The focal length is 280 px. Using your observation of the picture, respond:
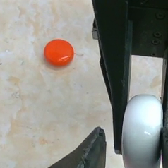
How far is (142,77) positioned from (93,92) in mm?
90

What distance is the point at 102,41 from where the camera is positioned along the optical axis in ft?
0.502

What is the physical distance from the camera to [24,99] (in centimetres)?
45.9

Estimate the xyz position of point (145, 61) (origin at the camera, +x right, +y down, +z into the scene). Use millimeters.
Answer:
(112, -42, 495)

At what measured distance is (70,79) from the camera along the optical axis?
0.476 metres

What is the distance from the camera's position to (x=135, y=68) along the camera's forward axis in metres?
0.487

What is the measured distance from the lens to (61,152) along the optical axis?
422mm

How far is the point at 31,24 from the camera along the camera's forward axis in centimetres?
52.1

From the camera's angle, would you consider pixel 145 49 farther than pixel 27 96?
No

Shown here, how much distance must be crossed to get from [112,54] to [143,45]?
1.86 inches

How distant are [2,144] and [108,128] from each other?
0.159 m

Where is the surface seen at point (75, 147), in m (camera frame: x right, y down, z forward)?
(-0.013, 0.097, 0.427)

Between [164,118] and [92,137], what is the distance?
51 mm

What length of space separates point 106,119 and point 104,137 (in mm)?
309

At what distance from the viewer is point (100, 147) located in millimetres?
127

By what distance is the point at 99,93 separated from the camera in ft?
1.528

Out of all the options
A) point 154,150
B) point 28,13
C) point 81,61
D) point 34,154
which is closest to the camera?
point 154,150

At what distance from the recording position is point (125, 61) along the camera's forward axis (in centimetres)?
15.4

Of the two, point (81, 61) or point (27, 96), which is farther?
point (81, 61)

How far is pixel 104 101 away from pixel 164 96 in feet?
1.000

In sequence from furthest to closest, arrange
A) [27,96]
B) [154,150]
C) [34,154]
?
[27,96], [34,154], [154,150]

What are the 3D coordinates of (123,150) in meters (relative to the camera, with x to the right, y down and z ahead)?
(0.022, 0.036, 0.149)

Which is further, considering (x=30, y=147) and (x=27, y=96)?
(x=27, y=96)
